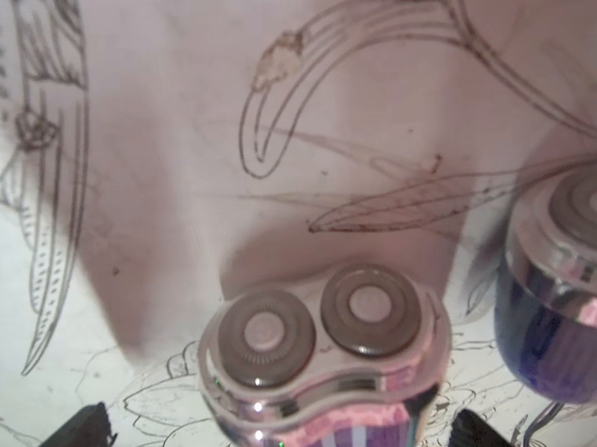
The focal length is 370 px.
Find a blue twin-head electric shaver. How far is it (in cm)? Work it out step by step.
Location: (318, 381)
Edge pixels: (210, 411), (450, 342)
Span in pixels = √((450 - 210)² + (411 - 342)²) = 250 px
Actual span ≈ 5.4 cm
Distance from the camera = focal length · actual span / span in pixels = 370 · 5.4 / 250 = 8.0 cm
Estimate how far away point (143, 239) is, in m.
0.083
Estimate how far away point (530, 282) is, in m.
0.080
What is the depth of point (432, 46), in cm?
6.7
